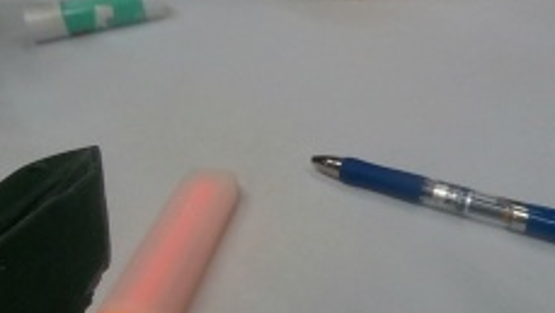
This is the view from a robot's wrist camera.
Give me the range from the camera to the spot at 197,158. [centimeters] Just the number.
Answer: 27
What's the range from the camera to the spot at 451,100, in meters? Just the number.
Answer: 0.29
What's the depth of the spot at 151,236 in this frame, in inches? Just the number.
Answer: 8
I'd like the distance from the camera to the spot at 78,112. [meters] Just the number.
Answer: 0.31
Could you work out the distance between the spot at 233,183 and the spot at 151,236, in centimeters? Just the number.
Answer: 4
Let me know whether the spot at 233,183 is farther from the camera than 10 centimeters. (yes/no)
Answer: Yes.
